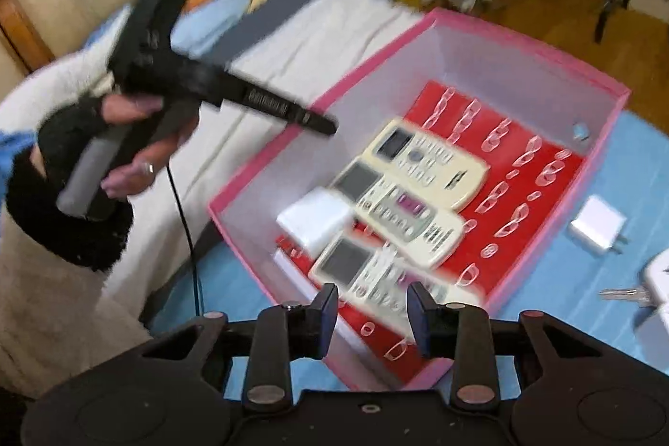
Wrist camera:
Operator: Swiping on a touchscreen showing this image from the white charger block at [315, 222] straight over to the white plug adapter, would the swipe go left or right?
Robot: right
Operator: In the camera's image, would moving the white plug adapter straight to the right head it toward the white charger block at [315, 222]?
Robot: no
